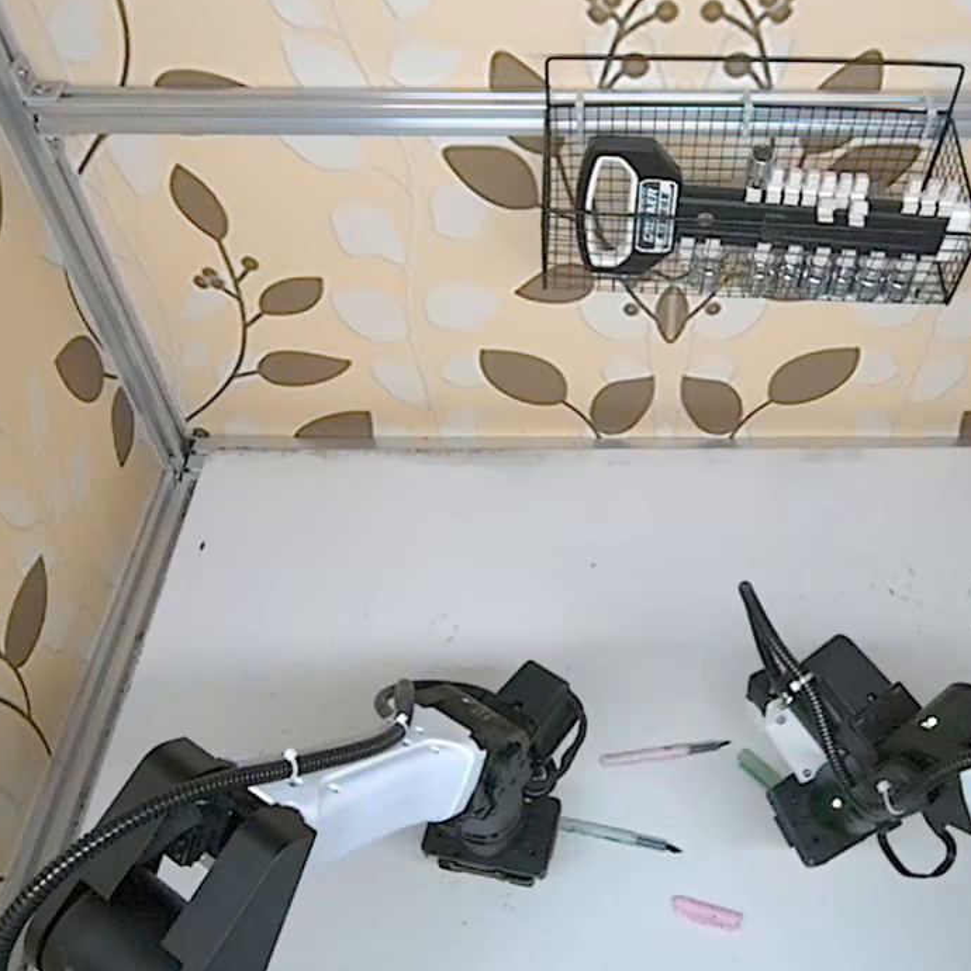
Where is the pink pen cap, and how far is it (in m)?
(683, 908), 0.877 m
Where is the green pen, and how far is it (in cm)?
(612, 835), 91.3 cm
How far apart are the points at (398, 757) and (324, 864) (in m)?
0.076
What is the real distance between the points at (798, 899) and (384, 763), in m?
0.457
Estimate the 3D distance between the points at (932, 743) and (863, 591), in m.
0.480
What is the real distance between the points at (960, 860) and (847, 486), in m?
0.598
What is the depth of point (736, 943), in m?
0.870
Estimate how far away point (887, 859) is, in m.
0.746
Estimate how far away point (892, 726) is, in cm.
68.1
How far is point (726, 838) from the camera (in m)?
0.905
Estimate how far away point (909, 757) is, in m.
0.619
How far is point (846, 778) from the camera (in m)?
0.675
